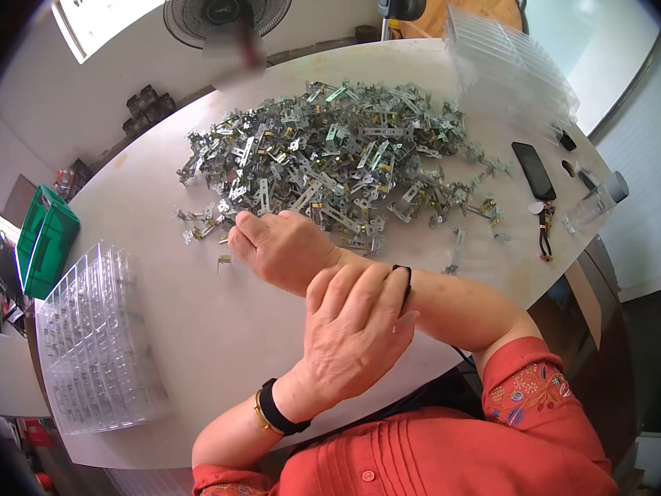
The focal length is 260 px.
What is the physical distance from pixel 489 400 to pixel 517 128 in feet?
2.135

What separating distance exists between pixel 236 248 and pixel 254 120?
0.363 meters

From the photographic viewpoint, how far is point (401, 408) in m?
0.317

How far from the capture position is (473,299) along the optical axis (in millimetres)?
245

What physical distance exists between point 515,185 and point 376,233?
365 millimetres

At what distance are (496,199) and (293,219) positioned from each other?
420 mm

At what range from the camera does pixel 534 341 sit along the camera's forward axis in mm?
197

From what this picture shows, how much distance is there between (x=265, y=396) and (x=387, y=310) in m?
0.171

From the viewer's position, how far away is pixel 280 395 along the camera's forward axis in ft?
0.764

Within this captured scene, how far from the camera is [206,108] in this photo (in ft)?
1.970

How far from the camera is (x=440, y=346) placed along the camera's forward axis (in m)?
0.342

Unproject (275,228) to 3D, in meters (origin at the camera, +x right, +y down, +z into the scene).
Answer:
(-0.059, -0.020, 0.266)

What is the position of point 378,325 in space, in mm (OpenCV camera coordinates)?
(39, 64, 202)

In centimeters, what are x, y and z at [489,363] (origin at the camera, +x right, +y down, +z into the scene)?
(17.6, 12.8, 22.2)

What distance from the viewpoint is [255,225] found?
26.0cm

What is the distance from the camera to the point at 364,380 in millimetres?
215

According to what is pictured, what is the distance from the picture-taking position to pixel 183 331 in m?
0.377

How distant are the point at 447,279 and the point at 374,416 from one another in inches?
9.31
